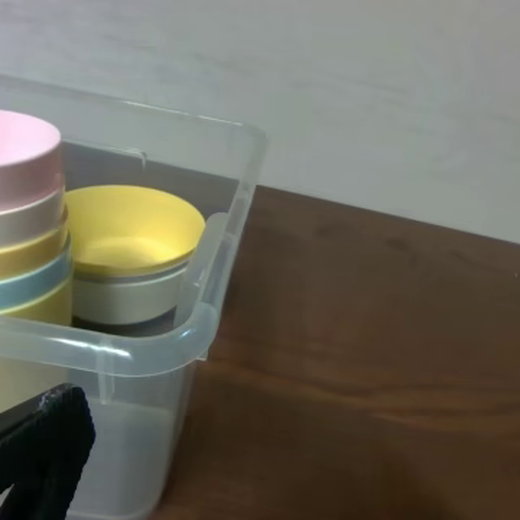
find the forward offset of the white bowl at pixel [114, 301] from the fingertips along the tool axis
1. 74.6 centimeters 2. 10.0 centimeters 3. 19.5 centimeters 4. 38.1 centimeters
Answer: 3
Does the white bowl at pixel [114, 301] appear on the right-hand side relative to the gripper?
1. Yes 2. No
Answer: 2
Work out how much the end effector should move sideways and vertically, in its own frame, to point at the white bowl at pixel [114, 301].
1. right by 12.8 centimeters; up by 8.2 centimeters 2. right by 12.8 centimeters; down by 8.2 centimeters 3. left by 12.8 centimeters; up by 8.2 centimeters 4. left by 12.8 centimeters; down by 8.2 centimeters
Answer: 4
